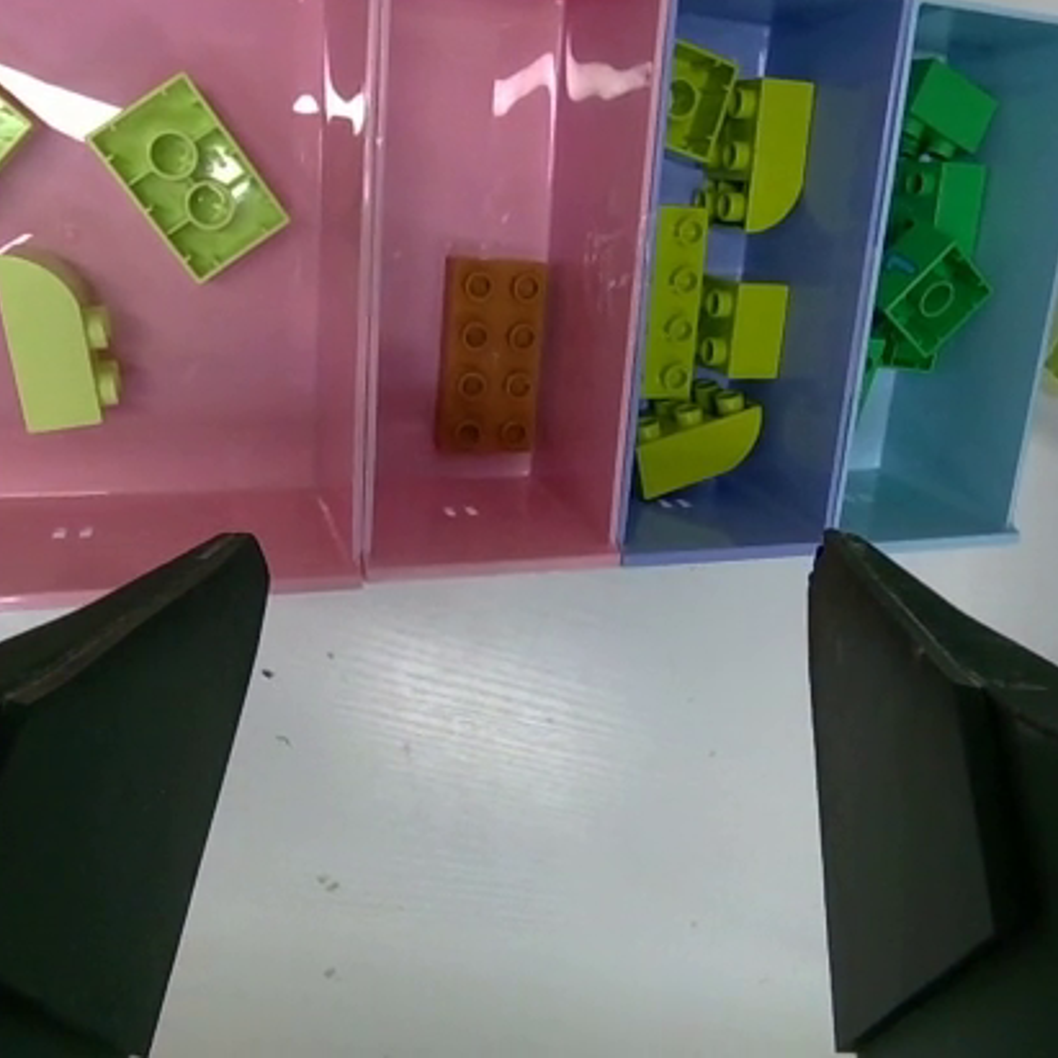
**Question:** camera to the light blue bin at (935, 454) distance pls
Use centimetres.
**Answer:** 36.9

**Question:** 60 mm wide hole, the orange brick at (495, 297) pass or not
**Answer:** Yep.

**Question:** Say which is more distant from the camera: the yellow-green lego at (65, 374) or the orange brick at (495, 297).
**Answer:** orange brick

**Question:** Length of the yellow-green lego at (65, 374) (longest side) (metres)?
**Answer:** 0.046

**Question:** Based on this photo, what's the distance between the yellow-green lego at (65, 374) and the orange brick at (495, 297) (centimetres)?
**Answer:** 12.9

